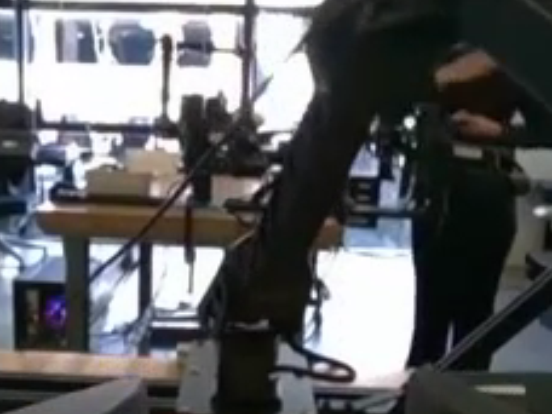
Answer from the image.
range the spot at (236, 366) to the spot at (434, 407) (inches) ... 24.7
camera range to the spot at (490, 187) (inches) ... 78.5
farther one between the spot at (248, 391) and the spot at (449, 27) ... spot at (248, 391)
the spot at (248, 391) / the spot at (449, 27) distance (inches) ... 15.0
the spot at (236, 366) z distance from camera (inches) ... 27.9
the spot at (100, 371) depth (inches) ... 31.7
